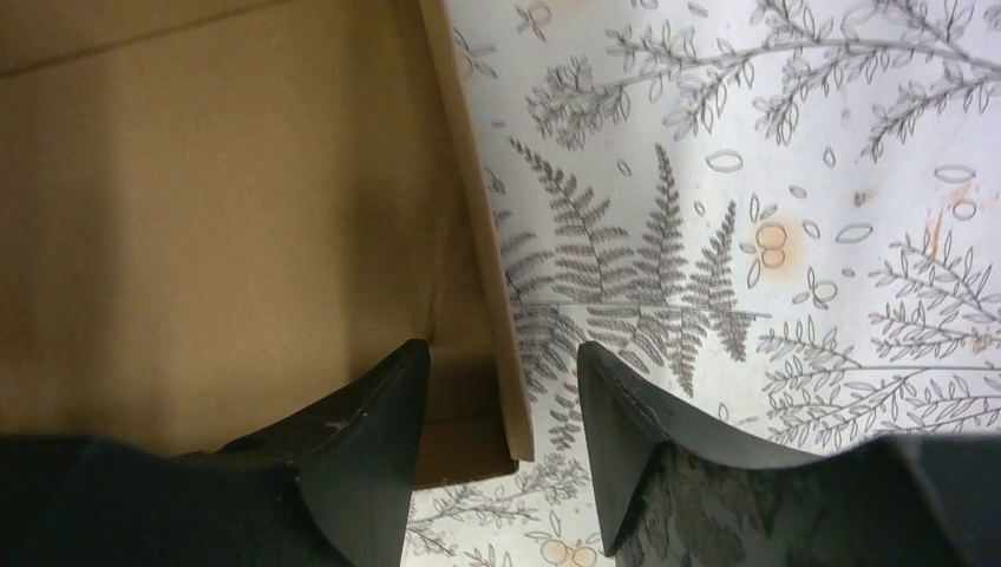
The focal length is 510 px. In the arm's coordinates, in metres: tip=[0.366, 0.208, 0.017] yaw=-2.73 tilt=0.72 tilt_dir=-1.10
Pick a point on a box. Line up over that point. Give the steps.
Box: at (248, 235)
Spot straight below the gripper: (502, 352)
Gap right in the image ≈ -0.078 m
Gap up in the image ≈ 0.034 m
Image right, in the arm's axes = (cos(yaw), sin(yaw)) = (cos(-2.73), sin(-2.73)) = (-0.916, -0.400)
Image up, in the arm's axes = (-sin(yaw), cos(yaw)) = (0.400, -0.916)
Move = gap right × image right + gap up × image up = -0.078 × (-0.916, -0.400) + 0.034 × (0.400, -0.916) = (0.085, 0.000) m
New position = tip + move = (0.366, 0.208) + (0.085, 0.000) = (0.451, 0.208) m
Length of the move = √(0.085² + 0.000²) = 0.085 m
Lined up already (within 0.02 m)? 0.085 ≥ 0.02, so no
